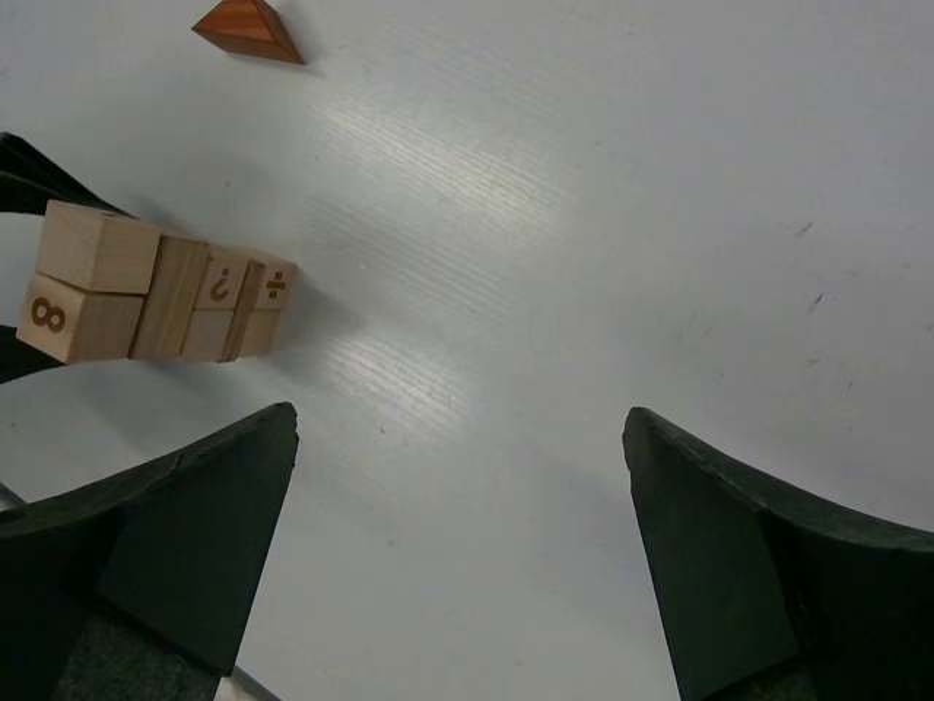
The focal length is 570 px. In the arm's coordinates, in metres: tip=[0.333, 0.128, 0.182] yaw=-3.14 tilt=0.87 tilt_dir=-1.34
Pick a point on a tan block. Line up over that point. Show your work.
Tan block: pixel (73, 324)
Where the gripper would land: (553, 371)
Offset right in the image ≈ -0.172 m
Offset up in the image ≈ 0.024 m
Image right, in the arm's axes = (cos(yaw), sin(yaw)) = (cos(-3.14), sin(-3.14)) = (-1.000, -0.002)
Image up, in the arm's axes = (-sin(yaw), cos(yaw)) = (0.002, -1.000)
Move = offset right × image right + offset up × image up = -0.172 × (-1.000, -0.002) + 0.024 × (0.002, -1.000) = (0.172, -0.024) m
Goal = tip + move = (0.333, 0.128) + (0.172, -0.024) = (0.505, 0.104) m
Distance to move = √(0.172² + (-0.024)²) = 0.174 m
Lined up already (within 0.02 m)? 0.174 ≥ 0.02, so no
